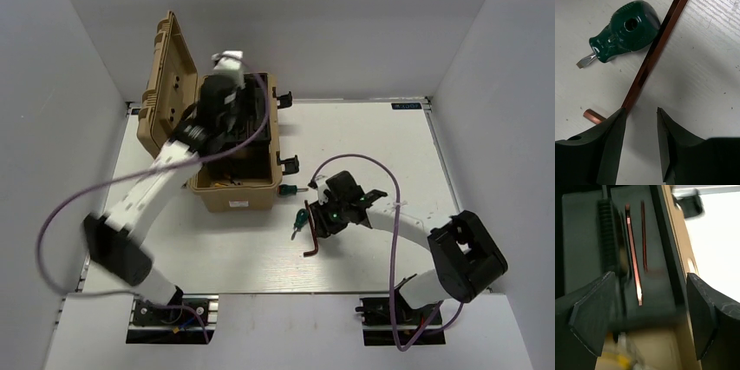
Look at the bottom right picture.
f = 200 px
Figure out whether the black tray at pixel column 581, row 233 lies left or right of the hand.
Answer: Left, judging by the image.
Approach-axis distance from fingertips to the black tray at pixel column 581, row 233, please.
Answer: Roughly 172 mm ahead of the tips.
